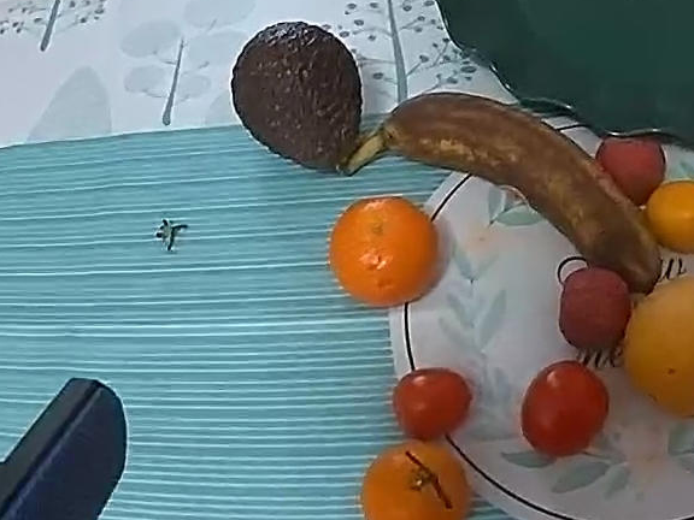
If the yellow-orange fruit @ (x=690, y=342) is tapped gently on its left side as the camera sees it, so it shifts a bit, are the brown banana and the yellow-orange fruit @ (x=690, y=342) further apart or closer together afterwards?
further apart

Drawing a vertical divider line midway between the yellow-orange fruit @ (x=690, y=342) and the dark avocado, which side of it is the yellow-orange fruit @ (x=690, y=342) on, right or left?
right

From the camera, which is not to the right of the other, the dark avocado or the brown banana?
the dark avocado

